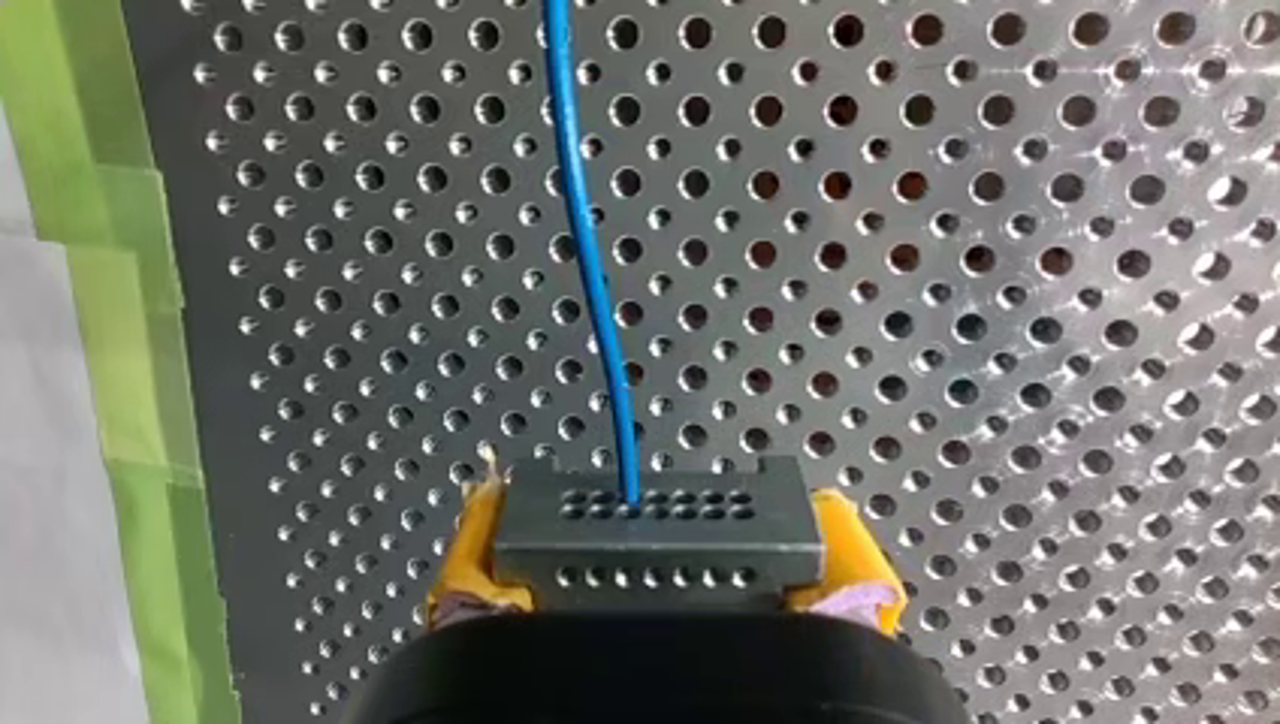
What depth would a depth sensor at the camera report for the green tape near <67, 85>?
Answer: 28.8 cm.
